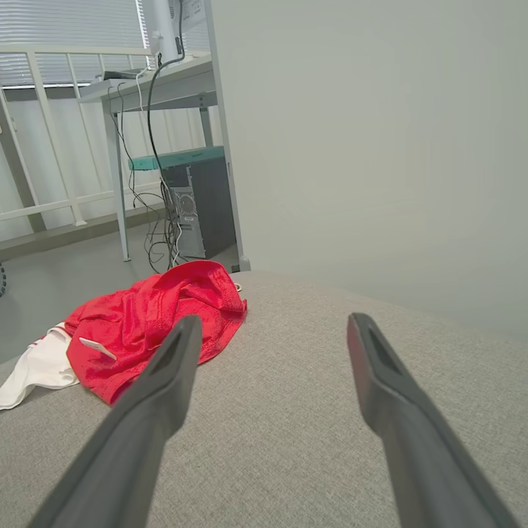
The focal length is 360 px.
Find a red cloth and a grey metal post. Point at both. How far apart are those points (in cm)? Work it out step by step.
Red cloth: pixel (125, 320), depth ≈ 39.5 cm
Grey metal post: pixel (1, 112), depth ≈ 191.3 cm
Offset in the image plane ≈ 165.3 cm
Depth offset = 191.3 - 39.5 = 151.8 cm
Straight-line distance = √(offset in the image plane² + depth offset²) = √(165.3² + 151.8²) = 224.4 cm
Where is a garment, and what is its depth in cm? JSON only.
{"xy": [43, 367], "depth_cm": 36.8}
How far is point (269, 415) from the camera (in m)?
0.284
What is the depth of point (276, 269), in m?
0.982
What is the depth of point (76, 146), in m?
2.203
